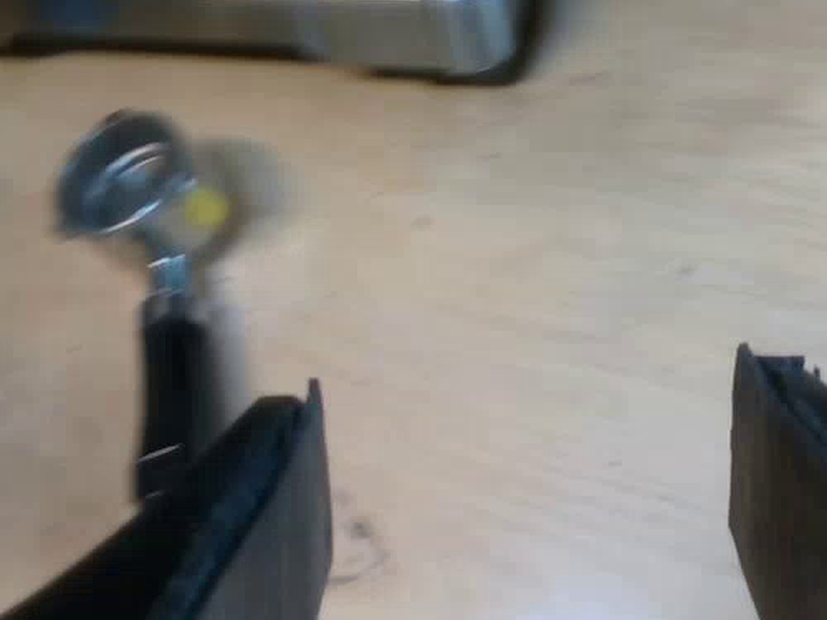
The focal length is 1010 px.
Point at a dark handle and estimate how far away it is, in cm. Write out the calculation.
Location: (176, 339)
Endpoints: (144, 404), (197, 406)
Size in the image = √((197 − 144)² + (406 − 404)²) = 53 px
Real size ≈ 1.9 cm
Depth = focal length × real size / size in the image = 1010 × 1.9 / 53 = 36.2 cm
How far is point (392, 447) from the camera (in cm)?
36.5
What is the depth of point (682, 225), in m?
0.378
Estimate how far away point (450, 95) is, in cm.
43.5
